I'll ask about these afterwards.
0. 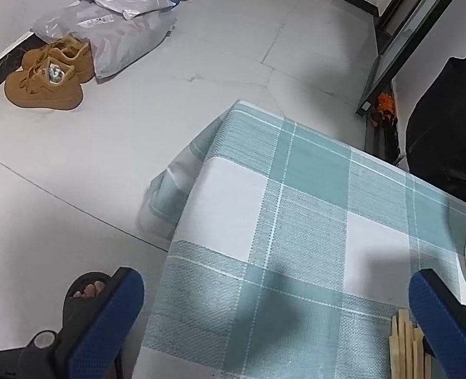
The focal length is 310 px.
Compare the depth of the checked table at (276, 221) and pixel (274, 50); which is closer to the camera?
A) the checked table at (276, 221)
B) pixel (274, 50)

A

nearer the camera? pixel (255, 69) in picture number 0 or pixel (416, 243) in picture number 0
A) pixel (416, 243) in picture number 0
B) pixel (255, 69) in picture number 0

A

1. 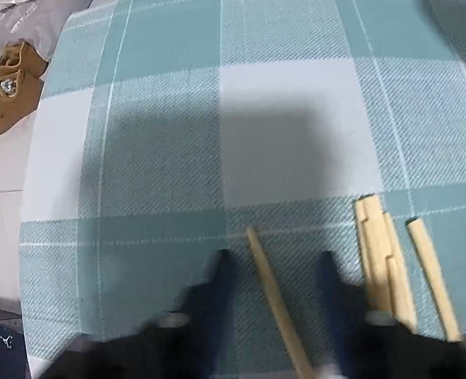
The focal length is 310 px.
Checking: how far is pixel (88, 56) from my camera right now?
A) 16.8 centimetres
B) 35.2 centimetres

A

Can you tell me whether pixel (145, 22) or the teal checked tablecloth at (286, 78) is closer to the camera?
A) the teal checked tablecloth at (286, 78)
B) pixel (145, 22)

A

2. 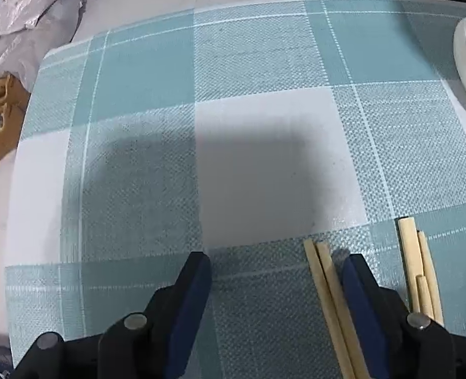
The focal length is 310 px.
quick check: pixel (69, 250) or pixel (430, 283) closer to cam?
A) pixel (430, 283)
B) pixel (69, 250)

A

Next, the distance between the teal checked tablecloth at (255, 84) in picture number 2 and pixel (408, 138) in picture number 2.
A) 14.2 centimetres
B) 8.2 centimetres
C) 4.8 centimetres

B

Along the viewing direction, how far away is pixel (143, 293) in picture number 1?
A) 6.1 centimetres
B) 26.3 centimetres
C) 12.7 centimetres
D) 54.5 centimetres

C

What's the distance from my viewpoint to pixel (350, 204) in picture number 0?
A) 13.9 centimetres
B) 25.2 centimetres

B

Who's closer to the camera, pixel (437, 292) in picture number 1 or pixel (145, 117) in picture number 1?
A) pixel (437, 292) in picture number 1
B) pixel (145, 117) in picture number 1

A

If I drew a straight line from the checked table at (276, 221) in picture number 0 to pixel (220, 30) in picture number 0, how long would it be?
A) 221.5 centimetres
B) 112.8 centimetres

B

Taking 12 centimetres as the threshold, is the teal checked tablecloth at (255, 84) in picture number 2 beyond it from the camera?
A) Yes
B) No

A

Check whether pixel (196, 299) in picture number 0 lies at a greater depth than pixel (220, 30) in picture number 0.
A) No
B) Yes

A

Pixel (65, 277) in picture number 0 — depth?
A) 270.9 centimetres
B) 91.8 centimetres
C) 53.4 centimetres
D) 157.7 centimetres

C

